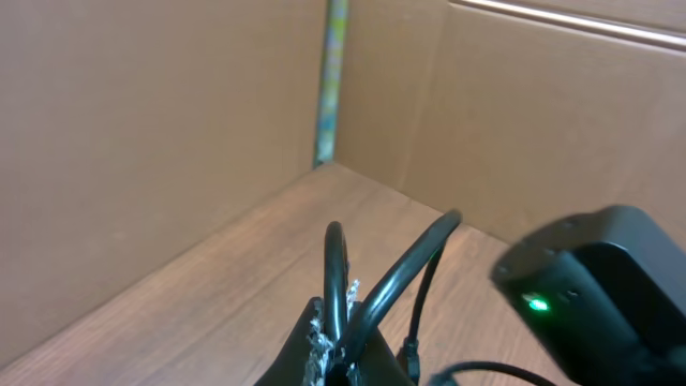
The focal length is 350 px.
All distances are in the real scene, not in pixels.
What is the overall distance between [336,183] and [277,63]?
1.080 feet

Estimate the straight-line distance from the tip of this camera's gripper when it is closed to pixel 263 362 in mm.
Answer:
476

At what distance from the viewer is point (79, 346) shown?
496 mm

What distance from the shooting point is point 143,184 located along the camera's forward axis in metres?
0.526

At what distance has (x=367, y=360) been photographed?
6.2cm

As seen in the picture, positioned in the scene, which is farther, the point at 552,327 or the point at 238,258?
the point at 238,258

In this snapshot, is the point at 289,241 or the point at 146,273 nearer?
the point at 146,273

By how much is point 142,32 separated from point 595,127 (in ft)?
2.233

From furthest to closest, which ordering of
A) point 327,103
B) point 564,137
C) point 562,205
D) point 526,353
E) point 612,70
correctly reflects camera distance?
point 327,103 > point 562,205 > point 564,137 > point 526,353 > point 612,70

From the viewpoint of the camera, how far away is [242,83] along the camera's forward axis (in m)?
0.601

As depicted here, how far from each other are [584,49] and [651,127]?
0.153 metres

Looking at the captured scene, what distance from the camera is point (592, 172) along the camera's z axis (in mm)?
593

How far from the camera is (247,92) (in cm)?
61.7

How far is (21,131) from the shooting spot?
1.240 feet

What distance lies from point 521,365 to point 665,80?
465mm

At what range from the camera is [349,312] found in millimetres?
86

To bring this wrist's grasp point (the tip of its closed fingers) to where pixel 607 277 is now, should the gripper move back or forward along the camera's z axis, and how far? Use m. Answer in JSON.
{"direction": "forward", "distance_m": 0.041}

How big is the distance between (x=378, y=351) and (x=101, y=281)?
0.613m

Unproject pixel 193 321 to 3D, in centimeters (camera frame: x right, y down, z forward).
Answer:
(-23.7, 20.0, 54.4)

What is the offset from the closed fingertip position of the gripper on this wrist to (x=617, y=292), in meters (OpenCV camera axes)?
(0.108, 0.005, 0.040)

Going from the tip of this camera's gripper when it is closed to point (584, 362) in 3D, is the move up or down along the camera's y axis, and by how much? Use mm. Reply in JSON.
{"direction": "down", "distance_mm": 38}

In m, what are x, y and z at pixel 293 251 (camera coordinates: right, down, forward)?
(-0.100, 0.113, 0.681)

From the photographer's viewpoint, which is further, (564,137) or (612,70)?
(564,137)

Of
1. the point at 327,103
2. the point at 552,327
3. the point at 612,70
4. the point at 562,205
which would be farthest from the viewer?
the point at 327,103

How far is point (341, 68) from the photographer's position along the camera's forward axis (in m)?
0.807

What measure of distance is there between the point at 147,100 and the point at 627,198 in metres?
0.767

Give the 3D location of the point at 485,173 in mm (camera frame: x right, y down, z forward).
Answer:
(288, -42, 711)
